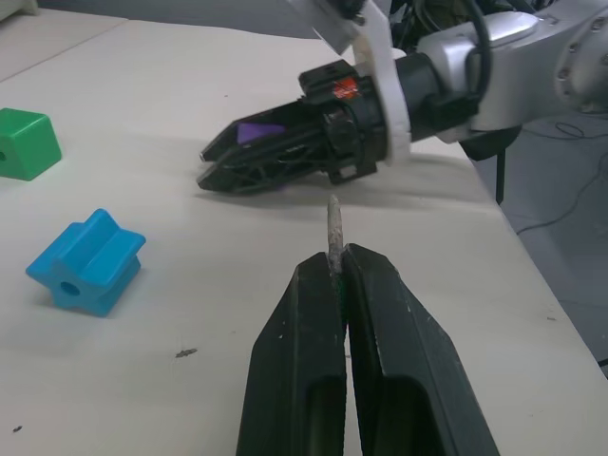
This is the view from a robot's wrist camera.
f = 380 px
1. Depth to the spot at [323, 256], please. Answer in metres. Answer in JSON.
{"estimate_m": 0.091}
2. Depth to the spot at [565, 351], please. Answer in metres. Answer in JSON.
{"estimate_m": 0.152}
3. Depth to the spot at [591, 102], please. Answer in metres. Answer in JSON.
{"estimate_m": 0.177}
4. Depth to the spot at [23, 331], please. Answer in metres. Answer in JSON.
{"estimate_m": 0.133}
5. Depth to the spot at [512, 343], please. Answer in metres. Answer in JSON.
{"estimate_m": 0.152}
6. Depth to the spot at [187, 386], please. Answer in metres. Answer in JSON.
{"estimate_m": 0.123}
